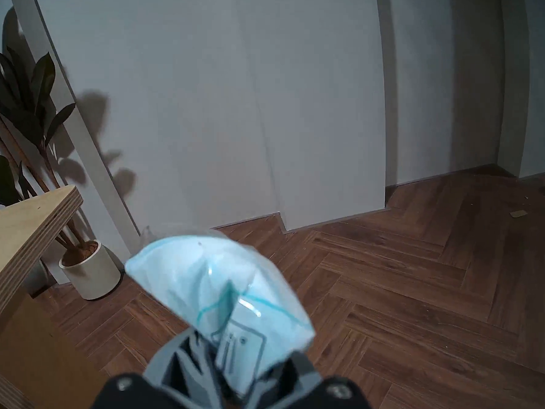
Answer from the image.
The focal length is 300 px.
Grasp planning: width of the pale blue packet?
Answer: About 3.5cm, judging by the image.
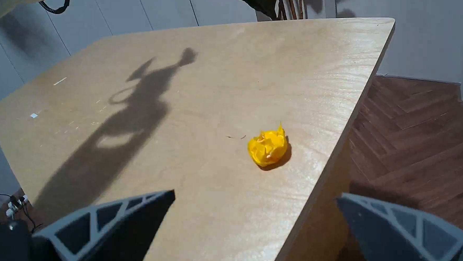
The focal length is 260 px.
Grasp planning: width of the yellow scrap?
Answer: About 3.9cm, judging by the image.
